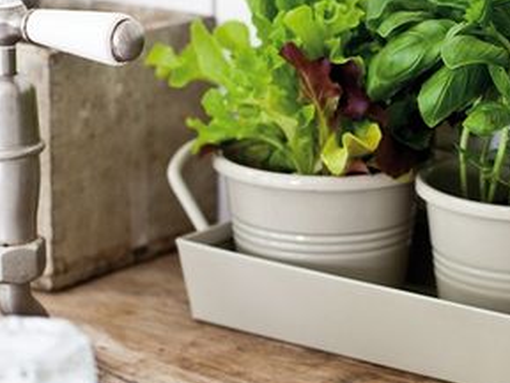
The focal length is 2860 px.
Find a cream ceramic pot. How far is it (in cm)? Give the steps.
Pixel: (312, 218)
Endpoints: (170, 185), (408, 240)
Size in pixels = √((408 − 170)² + (240 − 185)²) = 244 px
Actual size ≈ 14.4 cm
Depth = focal length × actual size ÷ size in pixels = 2860 × 14.4 ÷ 244 = 168.8 cm
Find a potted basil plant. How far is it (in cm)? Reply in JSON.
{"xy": [500, 135], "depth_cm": 171.3}
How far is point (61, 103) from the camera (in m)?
1.76
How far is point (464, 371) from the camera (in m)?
1.63
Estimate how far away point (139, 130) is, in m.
1.83
